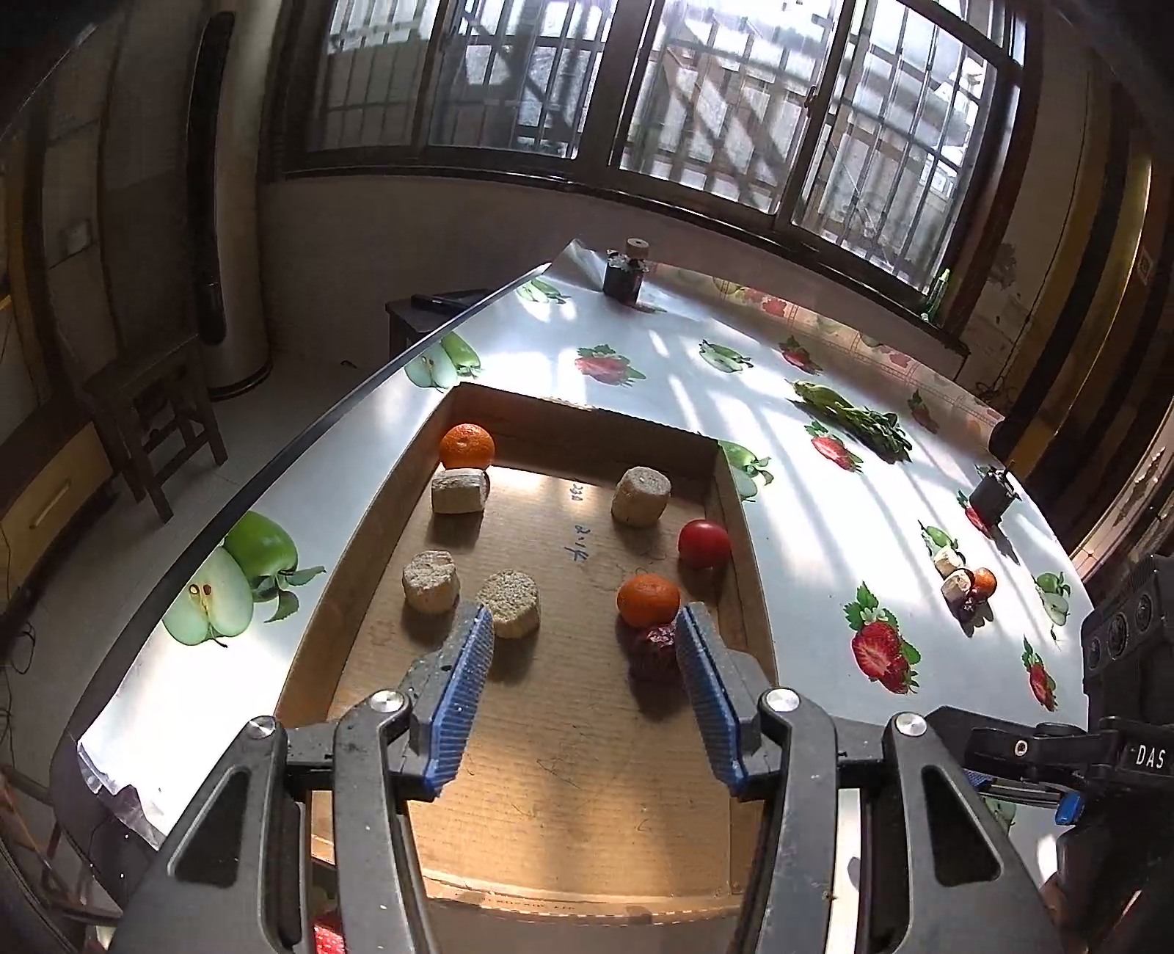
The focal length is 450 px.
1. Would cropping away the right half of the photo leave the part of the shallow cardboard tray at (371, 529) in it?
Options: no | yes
yes
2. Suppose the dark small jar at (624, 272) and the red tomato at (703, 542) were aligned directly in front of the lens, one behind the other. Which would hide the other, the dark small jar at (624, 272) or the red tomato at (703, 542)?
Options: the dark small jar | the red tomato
the red tomato
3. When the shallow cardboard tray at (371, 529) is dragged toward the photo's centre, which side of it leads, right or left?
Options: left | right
right
